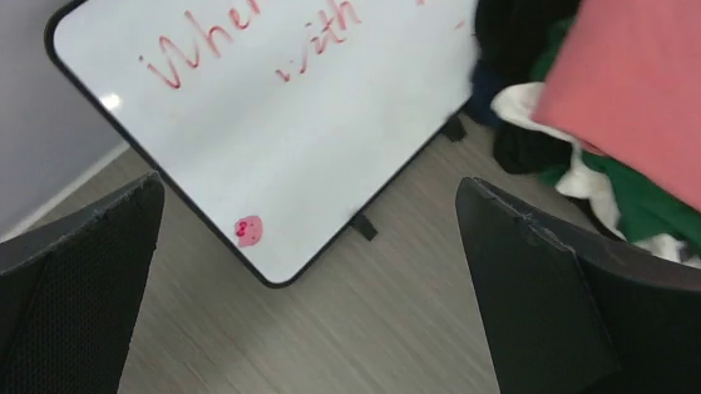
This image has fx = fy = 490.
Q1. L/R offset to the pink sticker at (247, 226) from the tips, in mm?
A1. Left by 62mm

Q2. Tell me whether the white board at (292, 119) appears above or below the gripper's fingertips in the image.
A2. Above

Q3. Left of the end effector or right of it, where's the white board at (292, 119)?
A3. Left

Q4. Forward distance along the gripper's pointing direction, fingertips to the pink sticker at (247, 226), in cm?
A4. 12.3cm

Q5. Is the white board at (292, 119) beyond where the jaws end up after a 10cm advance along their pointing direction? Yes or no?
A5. Yes

